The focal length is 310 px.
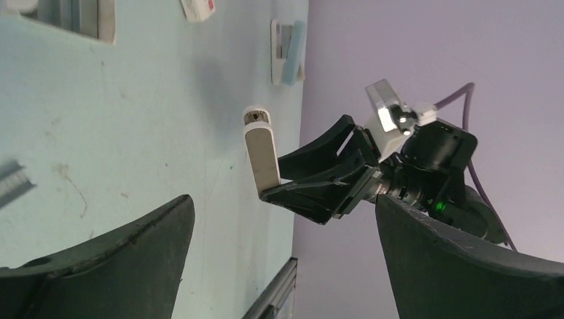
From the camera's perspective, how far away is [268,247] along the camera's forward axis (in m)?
0.607

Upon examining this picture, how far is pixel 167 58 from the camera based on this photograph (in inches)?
10.94

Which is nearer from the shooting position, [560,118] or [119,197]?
[119,197]

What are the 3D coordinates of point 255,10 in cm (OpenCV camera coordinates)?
(-3.8, -21.5, 45.3)

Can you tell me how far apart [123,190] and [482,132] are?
0.739 m

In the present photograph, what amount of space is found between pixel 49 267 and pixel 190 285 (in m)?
0.306

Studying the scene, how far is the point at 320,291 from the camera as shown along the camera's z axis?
2.731ft

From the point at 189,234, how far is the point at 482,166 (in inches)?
29.48

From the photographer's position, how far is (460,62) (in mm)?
700

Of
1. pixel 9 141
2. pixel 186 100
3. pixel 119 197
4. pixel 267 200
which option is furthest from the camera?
pixel 267 200

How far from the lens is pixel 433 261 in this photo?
0.090m

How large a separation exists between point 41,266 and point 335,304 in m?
0.861

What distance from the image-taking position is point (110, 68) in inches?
8.73

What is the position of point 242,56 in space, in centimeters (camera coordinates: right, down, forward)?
(-5.3, -13.9, 42.3)

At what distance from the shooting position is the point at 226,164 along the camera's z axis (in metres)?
0.406

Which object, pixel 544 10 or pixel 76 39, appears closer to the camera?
pixel 76 39

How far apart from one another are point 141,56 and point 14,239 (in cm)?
15.2

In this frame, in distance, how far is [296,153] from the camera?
0.373 m

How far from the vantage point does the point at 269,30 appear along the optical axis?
511 millimetres

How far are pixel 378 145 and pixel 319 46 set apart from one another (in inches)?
20.90

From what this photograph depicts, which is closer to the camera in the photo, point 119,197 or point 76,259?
point 76,259

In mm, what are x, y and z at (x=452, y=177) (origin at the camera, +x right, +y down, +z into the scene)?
(198, 21, 356)

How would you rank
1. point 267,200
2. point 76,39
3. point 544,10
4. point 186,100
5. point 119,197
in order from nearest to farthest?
point 76,39
point 119,197
point 186,100
point 267,200
point 544,10
